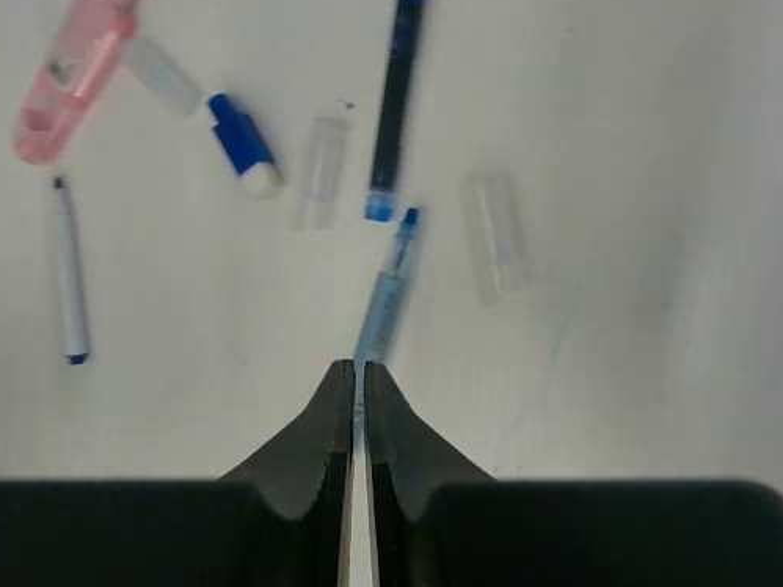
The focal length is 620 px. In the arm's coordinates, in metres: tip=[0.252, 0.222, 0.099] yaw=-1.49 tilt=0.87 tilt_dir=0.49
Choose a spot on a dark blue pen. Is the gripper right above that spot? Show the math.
Dark blue pen: pixel (396, 87)
Spot straight below the gripper: (457, 330)
Error right in the picture ≈ -0.020 m
Error up in the picture ≈ 0.085 m
Picture right, in the arm's axes = (cos(yaw), sin(yaw)) = (cos(-1.49), sin(-1.49)) = (0.081, -0.997)
Picture up, in the arm's axes = (-sin(yaw), cos(yaw)) = (0.997, 0.081)
Move = error right × picture right + error up × picture up = -0.020 × (0.081, -0.997) + 0.085 × (0.997, 0.081) = (0.083, 0.027) m
New position = tip + move = (0.252, 0.222) + (0.083, 0.027) = (0.335, 0.249) m
Distance to move = √(0.083² + 0.027²) = 0.087 m
Lined up (within 0.02 m)? 0.087 ≥ 0.02, so no
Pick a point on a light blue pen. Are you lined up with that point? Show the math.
Light blue pen: pixel (386, 295)
Spot straight below the gripper: (457, 330)
Error right in the picture ≈ -0.024 m
Error up in the picture ≈ 0.012 m
Picture right, in the arm's axes = (cos(yaw), sin(yaw)) = (cos(-1.49), sin(-1.49)) = (0.081, -0.997)
Picture up, in the arm's axes = (-sin(yaw), cos(yaw)) = (0.997, 0.081)
Move = error right × picture right + error up × picture up = -0.024 × (0.081, -0.997) + 0.012 × (0.997, 0.081) = (0.010, 0.025) m
New position = tip + move = (0.252, 0.222) + (0.010, 0.025) = (0.262, 0.247) m
Distance to move = √(0.010² + 0.025²) = 0.027 m
Lined up (within 0.02 m)? 0.027 ≥ 0.02, so no
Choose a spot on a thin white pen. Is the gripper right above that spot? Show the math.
Thin white pen: pixel (69, 291)
Spot straight below the gripper: (457, 330)
Error right in the picture ≈ -0.184 m
Error up in the picture ≈ 0.009 m
Picture right, in the arm's axes = (cos(yaw), sin(yaw)) = (cos(-1.49), sin(-1.49)) = (0.081, -0.997)
Picture up, in the arm's axes = (-sin(yaw), cos(yaw)) = (0.997, 0.081)
Move = error right × picture right + error up × picture up = -0.184 × (0.081, -0.997) + 0.009 × (0.997, 0.081) = (-0.006, 0.184) m
New position = tip + move = (0.252, 0.222) + (-0.006, 0.184) = (0.246, 0.406) m
Distance to move = √((-0.006)² + 0.184²) = 0.184 m
Lined up (within 0.02 m)? 0.184 ≥ 0.02, so no
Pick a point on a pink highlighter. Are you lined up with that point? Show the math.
Pink highlighter: pixel (77, 63)
Spot straight below the gripper: (457, 330)
Error right in the picture ≈ -0.159 m
Error up in the picture ≈ 0.107 m
Picture right, in the arm's axes = (cos(yaw), sin(yaw)) = (cos(-1.49), sin(-1.49)) = (0.081, -0.997)
Picture up, in the arm's axes = (-sin(yaw), cos(yaw)) = (0.997, 0.081)
Move = error right × picture right + error up × picture up = -0.159 × (0.081, -0.997) + 0.107 × (0.997, 0.081) = (0.094, 0.167) m
New position = tip + move = (0.252, 0.222) + (0.094, 0.167) = (0.346, 0.389) m
Distance to move = √(0.094² + 0.167²) = 0.192 m
Lined up (within 0.02 m)? 0.192 ≥ 0.02, so no
